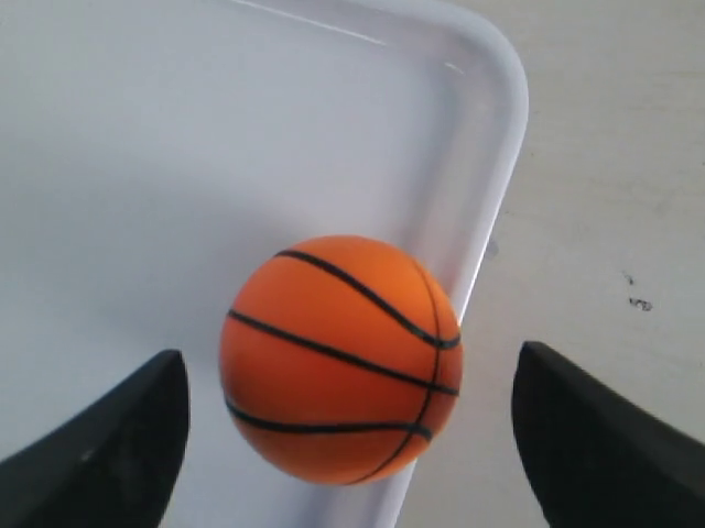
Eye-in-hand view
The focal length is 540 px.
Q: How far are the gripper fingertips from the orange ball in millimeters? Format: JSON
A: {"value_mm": 15}
